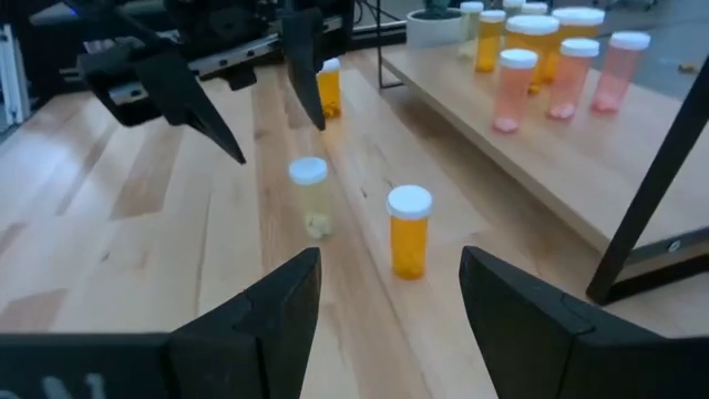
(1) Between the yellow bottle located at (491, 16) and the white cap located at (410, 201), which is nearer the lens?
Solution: That would be the white cap.
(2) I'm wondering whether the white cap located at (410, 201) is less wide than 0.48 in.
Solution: No.
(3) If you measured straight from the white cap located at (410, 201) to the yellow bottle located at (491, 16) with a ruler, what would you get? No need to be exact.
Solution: Somewhere around 28 cm.
